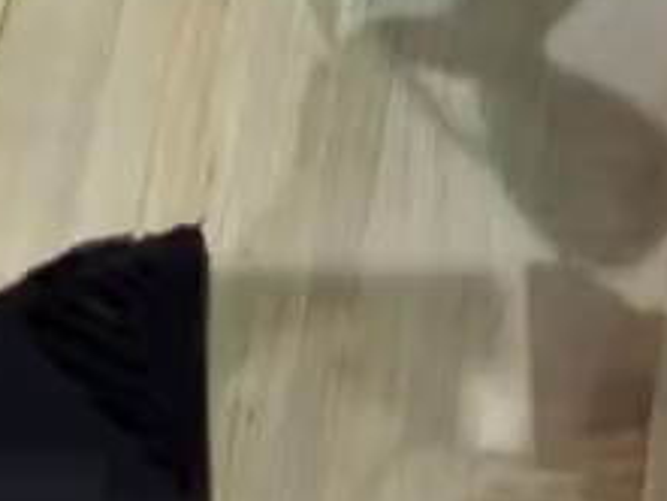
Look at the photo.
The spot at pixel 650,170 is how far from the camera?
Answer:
Roughly 13.8 inches.
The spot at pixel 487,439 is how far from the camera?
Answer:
Roughly 13.4 inches.
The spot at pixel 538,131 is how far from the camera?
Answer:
Roughly 13.8 inches.
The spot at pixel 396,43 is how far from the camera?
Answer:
Roughly 13.9 inches.
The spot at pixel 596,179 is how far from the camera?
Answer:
Roughly 13.8 inches.
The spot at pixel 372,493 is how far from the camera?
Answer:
Roughly 13.3 inches.
